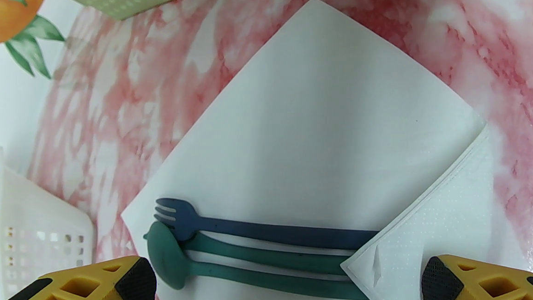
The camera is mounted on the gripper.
(1) Does moving the utensils located at (275,255) a short way to the left in the image take it farther from the fork located at (183,218)?
Solution: no
(2) Seen from the camera, does reaching the fork located at (183,218) from its left put the hand between the utensils located at (275,255) and the fork located at (183,218)?
Solution: no
